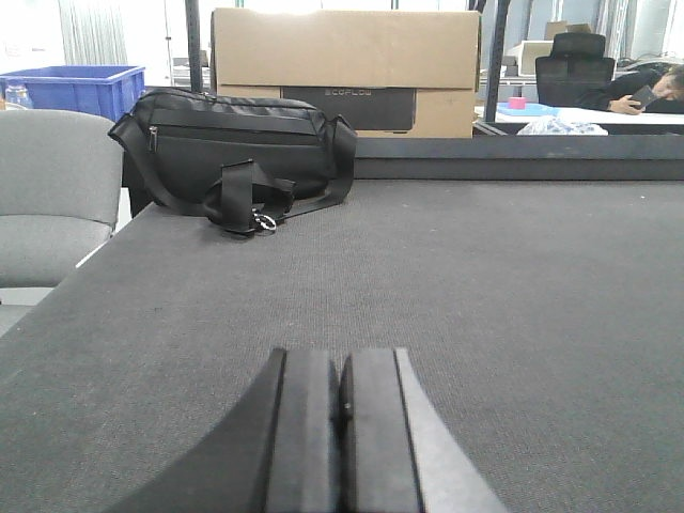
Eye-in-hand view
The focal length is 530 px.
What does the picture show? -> A gripper points across a mostly empty dark grey surface toward a black bag in what looks like an office or workspace.
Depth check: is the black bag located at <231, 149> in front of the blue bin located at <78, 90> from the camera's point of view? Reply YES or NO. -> YES
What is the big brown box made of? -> It looks like cardboard.
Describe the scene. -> A black bag with a strap lies near the far left of a wide dark grey surface, with the dark gripper jaws reaching in from the bottom. Behind it are a large brown box, a blue bin on the left and part of a grey seat. At the upper right, a person leans over a white desk holding a phone-like device, near a dark office chair.
